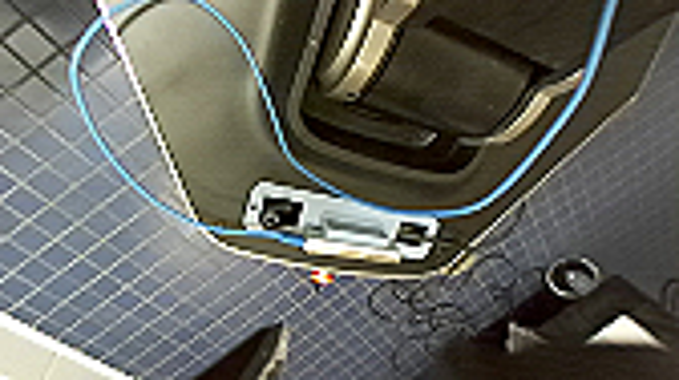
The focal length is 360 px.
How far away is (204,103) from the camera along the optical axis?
0.995ft

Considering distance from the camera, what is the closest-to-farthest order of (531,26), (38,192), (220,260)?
(531,26) < (38,192) < (220,260)

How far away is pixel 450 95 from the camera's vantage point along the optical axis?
0.282 meters

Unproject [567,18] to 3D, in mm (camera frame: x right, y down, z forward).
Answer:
(137, -107, 211)

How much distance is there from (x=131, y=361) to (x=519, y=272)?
103.9cm

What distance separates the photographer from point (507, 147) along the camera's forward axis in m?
0.422

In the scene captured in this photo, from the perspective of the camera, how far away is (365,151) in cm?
35.3

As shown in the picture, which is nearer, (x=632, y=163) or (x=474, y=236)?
(x=474, y=236)

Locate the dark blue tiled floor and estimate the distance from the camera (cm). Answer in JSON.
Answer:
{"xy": [123, 252], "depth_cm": 67.8}

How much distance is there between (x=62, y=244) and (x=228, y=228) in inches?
19.71

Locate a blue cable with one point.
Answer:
(135, 187)

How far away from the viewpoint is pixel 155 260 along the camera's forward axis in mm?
704

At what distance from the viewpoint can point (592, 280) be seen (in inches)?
39.32

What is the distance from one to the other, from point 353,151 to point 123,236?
1.751 feet

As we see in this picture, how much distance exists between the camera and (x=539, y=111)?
0.302m

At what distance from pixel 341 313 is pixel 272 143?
68.7cm

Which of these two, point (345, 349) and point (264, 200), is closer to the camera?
point (264, 200)

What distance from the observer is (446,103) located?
0.944 feet

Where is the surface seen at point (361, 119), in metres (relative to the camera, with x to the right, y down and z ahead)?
(0.030, -0.088, 0.394)
